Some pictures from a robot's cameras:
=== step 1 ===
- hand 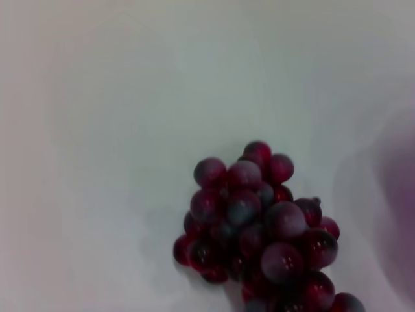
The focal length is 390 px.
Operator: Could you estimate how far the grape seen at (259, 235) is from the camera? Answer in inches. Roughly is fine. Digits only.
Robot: 8
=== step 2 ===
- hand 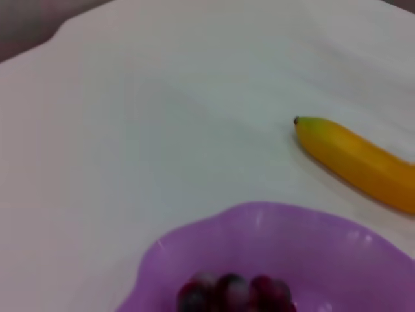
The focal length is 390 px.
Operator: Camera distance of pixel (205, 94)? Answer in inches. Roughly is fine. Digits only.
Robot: 17
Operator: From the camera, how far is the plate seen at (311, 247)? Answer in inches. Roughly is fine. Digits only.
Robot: 11
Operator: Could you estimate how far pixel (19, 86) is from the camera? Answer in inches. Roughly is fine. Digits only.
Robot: 16
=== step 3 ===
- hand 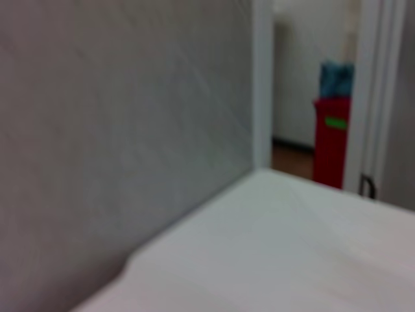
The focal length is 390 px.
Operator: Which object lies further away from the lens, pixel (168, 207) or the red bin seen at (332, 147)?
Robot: red bin seen at (332, 147)
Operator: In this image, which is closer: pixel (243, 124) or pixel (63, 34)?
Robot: pixel (63, 34)
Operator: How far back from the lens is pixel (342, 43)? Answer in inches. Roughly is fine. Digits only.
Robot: 84
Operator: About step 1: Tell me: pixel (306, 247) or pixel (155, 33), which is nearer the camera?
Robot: pixel (306, 247)
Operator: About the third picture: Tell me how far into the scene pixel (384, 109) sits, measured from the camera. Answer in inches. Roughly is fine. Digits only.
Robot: 55
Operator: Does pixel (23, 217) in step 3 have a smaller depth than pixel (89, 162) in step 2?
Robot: no
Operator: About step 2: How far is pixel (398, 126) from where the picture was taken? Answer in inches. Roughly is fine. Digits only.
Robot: 16
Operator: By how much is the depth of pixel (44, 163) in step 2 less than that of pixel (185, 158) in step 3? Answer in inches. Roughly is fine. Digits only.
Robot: 14
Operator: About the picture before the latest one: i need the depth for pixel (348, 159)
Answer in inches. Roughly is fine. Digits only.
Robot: 14
